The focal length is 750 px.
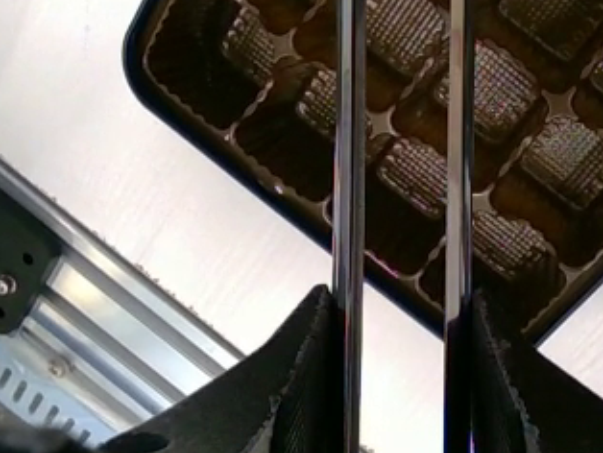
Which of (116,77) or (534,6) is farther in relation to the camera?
(116,77)

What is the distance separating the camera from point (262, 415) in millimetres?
85

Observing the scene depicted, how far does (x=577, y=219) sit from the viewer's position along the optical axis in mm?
274

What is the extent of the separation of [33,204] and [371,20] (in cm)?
20.0

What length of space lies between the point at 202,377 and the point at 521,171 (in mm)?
198

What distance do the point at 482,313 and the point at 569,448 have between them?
5.3cm

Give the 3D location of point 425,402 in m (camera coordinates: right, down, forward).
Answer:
(0.058, 0.081, 0.346)

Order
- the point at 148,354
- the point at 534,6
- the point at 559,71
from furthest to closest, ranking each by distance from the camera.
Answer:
the point at 148,354, the point at 534,6, the point at 559,71

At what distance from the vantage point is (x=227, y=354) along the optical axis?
378 mm

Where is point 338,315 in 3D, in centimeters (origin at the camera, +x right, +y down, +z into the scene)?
(0.7, 1.5, 12.9)

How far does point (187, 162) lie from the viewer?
13.74 inches

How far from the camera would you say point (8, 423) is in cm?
45.1

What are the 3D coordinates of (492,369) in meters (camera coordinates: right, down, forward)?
(0.026, 0.019, 0.099)

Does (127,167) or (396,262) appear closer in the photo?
(396,262)

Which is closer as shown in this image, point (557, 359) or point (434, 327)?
point (434, 327)

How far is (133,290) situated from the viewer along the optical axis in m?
0.39

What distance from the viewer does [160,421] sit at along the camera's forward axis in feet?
0.28

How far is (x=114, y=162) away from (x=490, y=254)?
180mm

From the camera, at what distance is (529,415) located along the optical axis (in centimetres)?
8.2

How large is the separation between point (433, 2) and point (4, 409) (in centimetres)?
33.3

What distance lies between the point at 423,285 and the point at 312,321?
15.3 centimetres

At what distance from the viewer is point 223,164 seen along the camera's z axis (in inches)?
10.81

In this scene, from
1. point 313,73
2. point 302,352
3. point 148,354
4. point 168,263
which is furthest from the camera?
point 148,354
